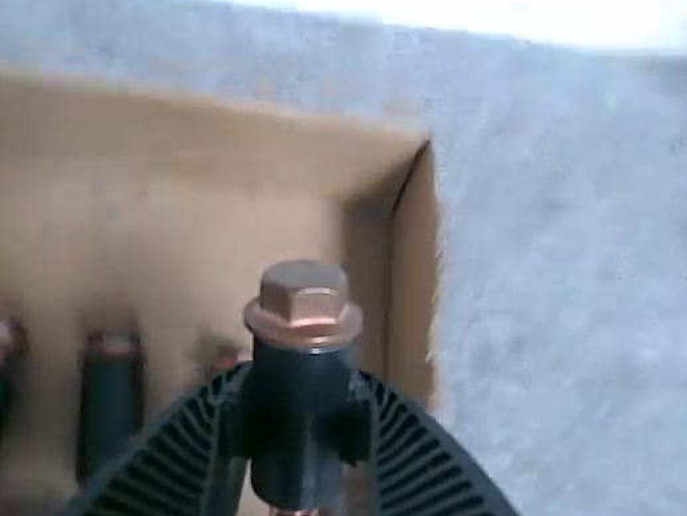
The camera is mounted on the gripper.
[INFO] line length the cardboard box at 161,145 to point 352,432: 0.14 m.
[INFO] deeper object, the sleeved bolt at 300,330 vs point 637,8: Point 637,8.
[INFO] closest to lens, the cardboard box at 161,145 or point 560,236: The cardboard box at 161,145.
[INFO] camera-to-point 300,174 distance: 0.23 m.
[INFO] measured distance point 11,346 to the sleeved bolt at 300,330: 0.12 m.
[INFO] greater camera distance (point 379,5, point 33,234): Point 379,5.
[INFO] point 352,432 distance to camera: 0.11 m.
